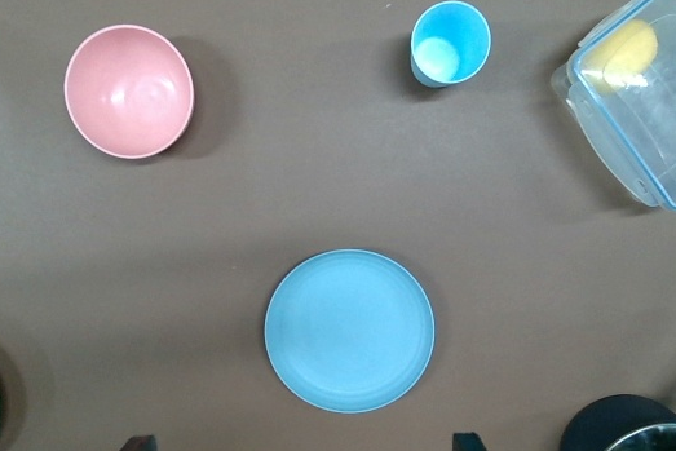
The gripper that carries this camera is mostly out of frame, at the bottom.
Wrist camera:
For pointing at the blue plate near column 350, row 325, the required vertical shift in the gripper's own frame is down.
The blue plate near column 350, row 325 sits 611 mm from the camera.
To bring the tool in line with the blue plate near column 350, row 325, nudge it right.
